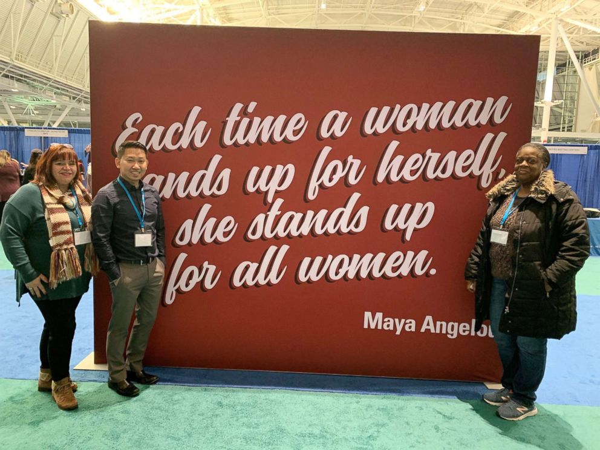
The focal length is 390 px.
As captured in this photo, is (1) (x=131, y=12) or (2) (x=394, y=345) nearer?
(2) (x=394, y=345)

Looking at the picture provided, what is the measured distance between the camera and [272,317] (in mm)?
3084

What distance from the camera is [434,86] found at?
289 cm

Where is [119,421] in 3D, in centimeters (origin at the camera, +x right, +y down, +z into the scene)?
(-111, 120, 240)

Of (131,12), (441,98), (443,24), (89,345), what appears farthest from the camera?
(443,24)

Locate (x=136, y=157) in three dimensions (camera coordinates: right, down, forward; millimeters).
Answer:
(-1064, -440, 2555)

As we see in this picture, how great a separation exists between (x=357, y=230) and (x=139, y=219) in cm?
155

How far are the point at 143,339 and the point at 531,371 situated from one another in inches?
105

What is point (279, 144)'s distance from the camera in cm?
297

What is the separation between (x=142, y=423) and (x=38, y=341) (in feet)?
5.92

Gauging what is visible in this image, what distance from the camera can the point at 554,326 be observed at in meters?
2.30

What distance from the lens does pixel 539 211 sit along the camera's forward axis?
7.68 ft

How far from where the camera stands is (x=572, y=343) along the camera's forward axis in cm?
377

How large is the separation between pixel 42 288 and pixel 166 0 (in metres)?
15.8

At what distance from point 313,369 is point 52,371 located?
5.92 feet

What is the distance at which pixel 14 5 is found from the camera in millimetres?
11586

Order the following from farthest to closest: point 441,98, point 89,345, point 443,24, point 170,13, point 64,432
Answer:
point 443,24
point 170,13
point 89,345
point 441,98
point 64,432

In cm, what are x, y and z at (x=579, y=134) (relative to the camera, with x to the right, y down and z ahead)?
(1073, -347, 1502)

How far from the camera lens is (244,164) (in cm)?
299

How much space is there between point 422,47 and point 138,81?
2122mm

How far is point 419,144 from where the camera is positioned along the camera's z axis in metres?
2.93

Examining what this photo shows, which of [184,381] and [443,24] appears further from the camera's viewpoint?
[443,24]

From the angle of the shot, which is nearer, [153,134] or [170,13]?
[153,134]
